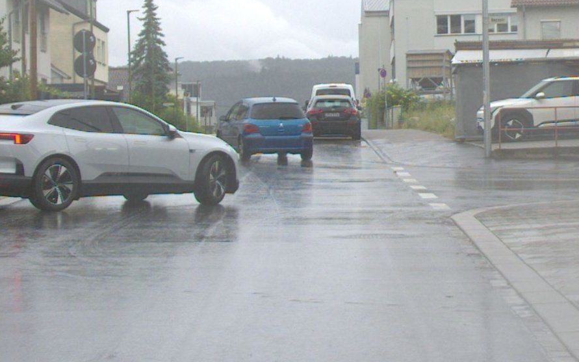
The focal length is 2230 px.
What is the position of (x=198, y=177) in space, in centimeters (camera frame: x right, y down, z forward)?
(-132, -5, 3262)

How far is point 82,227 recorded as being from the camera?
103ft

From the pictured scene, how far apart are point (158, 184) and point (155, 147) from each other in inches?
22.0

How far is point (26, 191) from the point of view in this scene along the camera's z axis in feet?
101

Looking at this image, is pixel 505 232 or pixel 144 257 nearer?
pixel 505 232

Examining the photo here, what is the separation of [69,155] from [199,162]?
2.33 metres

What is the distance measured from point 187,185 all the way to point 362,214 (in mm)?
38457

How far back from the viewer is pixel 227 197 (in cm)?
3307

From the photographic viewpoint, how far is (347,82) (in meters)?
77.0

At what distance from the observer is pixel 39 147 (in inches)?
1207

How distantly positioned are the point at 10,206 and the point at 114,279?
1832 millimetres

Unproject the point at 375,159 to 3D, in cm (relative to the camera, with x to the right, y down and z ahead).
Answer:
(275, -67, 7056)

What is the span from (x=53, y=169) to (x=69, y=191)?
1.34ft

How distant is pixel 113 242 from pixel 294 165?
20.9 metres

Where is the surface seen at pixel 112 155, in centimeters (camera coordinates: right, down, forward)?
(-249, -36, 3149)

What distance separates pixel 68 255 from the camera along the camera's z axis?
1225 inches

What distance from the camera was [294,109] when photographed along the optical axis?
52.4m

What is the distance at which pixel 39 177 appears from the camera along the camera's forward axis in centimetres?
3066

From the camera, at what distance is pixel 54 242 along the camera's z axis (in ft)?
102
